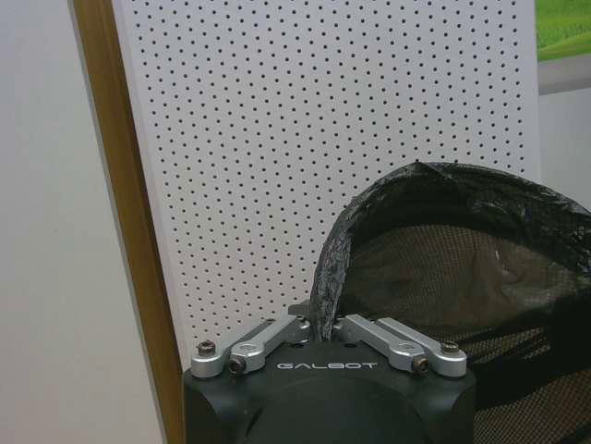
depth reading for the surface at <277, 229>: 50 centimeters
excess range of the surface at <546, 90> relative to the surface at <142, 406>: 33 centimeters
closer to viewer the surface at <244, 196> vs the surface at <140, 300>: The surface at <244, 196>
the surface at <188, 164> range from camera: 49 centimeters
the surface at <6, 235> depth estimate: 56 centimeters
